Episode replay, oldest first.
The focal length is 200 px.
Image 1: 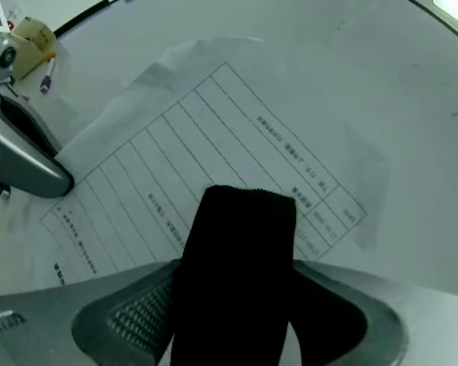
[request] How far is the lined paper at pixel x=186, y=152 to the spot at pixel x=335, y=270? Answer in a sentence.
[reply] The distance separating the lined paper at pixel x=186, y=152 and the spot at pixel x=335, y=270 is roughly 11.7 centimetres.
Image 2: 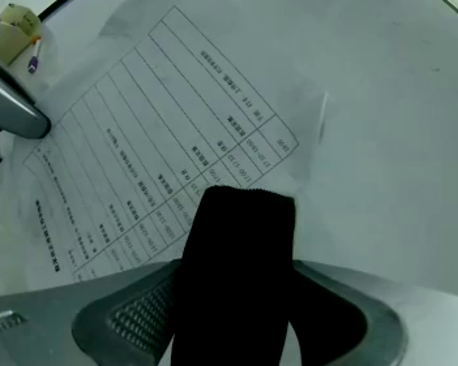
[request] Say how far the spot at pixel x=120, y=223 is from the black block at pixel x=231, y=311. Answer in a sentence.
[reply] A straight line from the spot at pixel x=120, y=223 to the black block at pixel x=231, y=311 would be 9.4 centimetres long.
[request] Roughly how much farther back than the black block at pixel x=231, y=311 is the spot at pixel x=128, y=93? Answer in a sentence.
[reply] The depth gap between the black block at pixel x=231, y=311 and the farther spot at pixel x=128, y=93 is 5.9 centimetres.
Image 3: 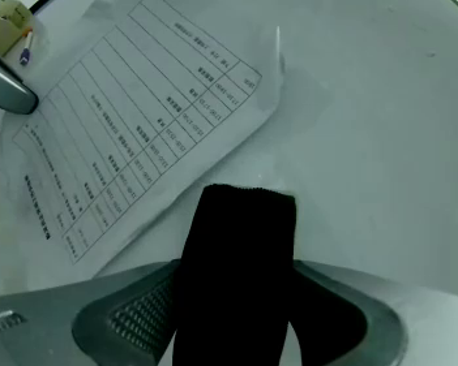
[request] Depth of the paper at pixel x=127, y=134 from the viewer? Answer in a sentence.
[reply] The distance from the camera to the paper at pixel x=127, y=134 is 13.4 centimetres.
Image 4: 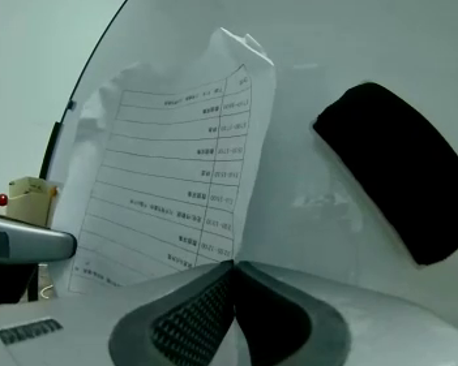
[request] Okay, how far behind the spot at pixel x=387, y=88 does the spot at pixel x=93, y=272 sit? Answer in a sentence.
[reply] The additional distance from the camera to the spot at pixel x=93, y=272, beyond the spot at pixel x=387, y=88, is 3.7 centimetres.
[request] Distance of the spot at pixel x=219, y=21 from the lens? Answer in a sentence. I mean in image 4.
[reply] Along the camera's viewing axis, the spot at pixel x=219, y=21 is 20.4 centimetres out.
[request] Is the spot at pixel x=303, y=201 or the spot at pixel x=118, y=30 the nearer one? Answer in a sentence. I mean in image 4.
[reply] Comparing the spot at pixel x=303, y=201 and the spot at pixel x=118, y=30, the smaller distance from the camera belongs to the spot at pixel x=303, y=201.
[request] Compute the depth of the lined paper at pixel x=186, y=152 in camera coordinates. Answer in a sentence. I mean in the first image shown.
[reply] The lined paper at pixel x=186, y=152 sits 13.8 centimetres from the camera.
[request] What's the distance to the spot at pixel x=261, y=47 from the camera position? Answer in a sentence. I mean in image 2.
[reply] The camera is separated from the spot at pixel x=261, y=47 by 14.8 centimetres.
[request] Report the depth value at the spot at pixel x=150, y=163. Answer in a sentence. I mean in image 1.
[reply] The camera is separated from the spot at pixel x=150, y=163 by 13.9 centimetres.
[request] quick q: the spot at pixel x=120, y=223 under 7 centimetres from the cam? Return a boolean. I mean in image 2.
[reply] false
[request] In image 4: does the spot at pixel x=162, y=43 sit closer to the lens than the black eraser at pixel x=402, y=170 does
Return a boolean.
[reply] false
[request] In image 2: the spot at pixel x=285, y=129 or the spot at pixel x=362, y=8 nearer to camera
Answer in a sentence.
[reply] Of the spot at pixel x=285, y=129 and the spot at pixel x=362, y=8, nearest the camera position is the spot at pixel x=285, y=129.
